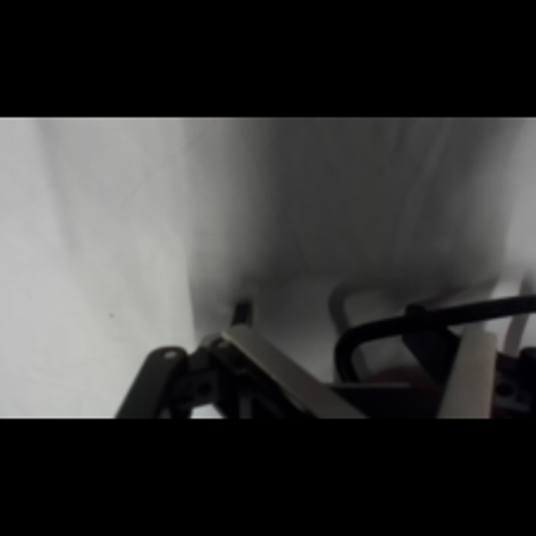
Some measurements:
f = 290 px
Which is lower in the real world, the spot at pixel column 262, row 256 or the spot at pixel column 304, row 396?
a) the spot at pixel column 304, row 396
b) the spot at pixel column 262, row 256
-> b)
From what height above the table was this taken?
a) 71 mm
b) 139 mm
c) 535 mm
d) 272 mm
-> b)
